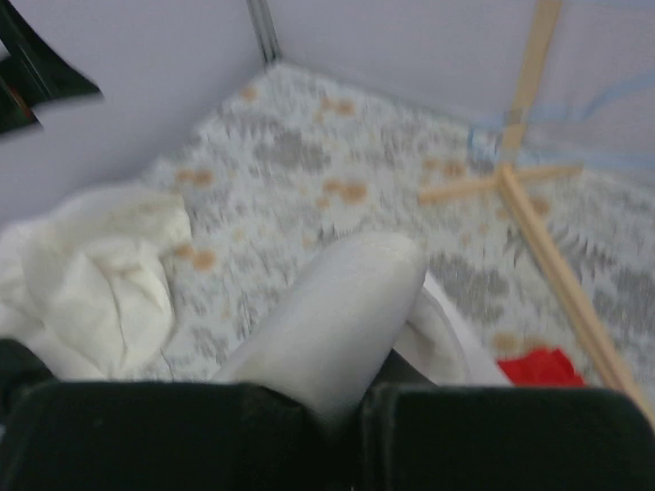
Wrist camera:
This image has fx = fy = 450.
[request] Let me know whether point x=92, y=210 is farther from the camera than 100 centimeters. True or false?
[reply] false
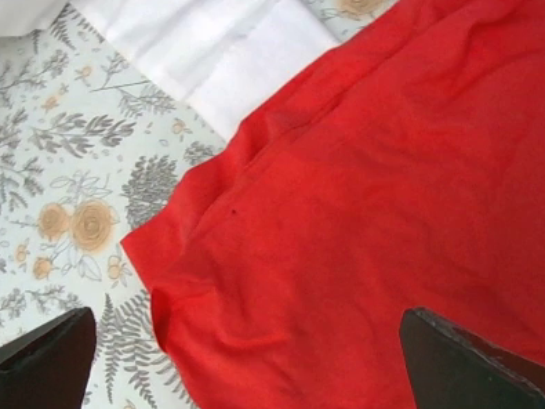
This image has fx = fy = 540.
[request] Let me know whether point x=44, y=303 is farther from the camera than 60 centimeters. True or false?
[reply] false
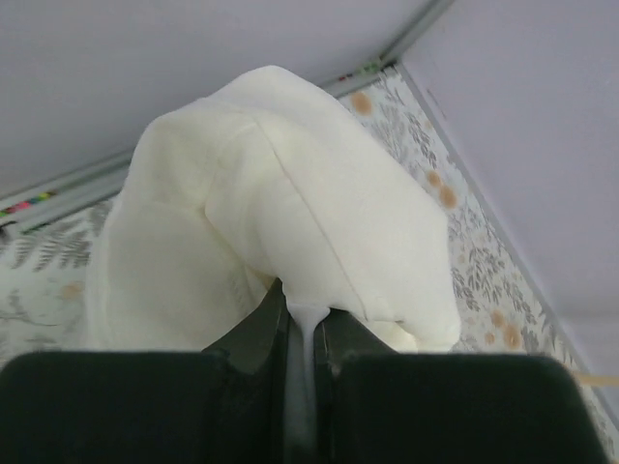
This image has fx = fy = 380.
[request] Let me know whether point x=380, y=48 is farther from the camera than 32 centimeters. True or false?
[reply] true
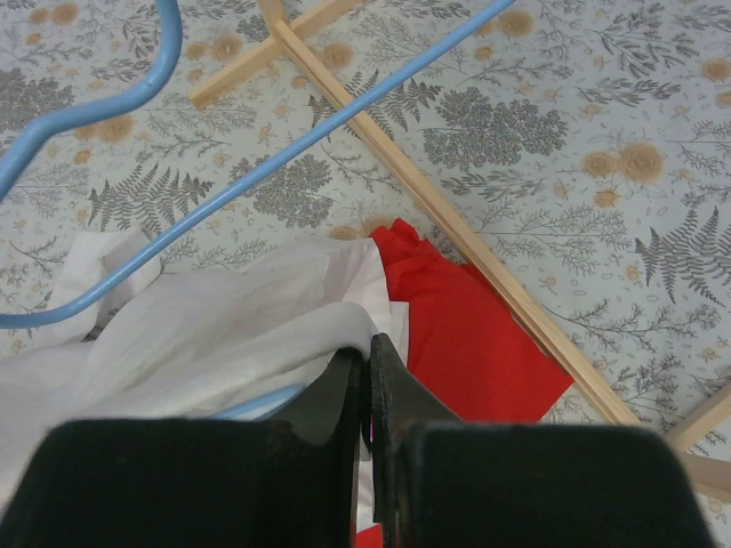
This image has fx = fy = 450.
[request] Let me know whether point x=257, y=231 is farther from the camera than 110 centimeters. True or false?
[reply] false
